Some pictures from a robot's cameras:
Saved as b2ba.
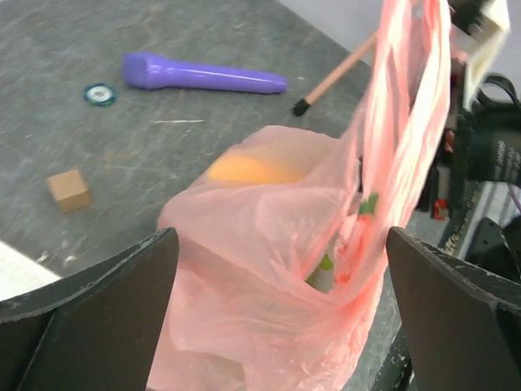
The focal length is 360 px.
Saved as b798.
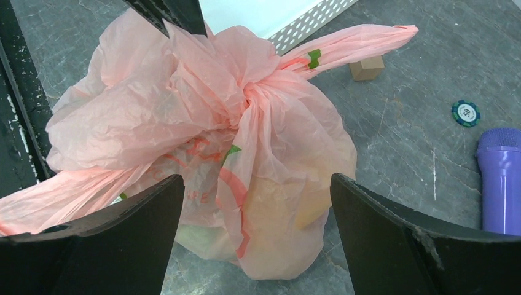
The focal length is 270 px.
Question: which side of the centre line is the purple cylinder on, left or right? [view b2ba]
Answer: left

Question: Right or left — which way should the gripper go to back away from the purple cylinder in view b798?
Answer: left

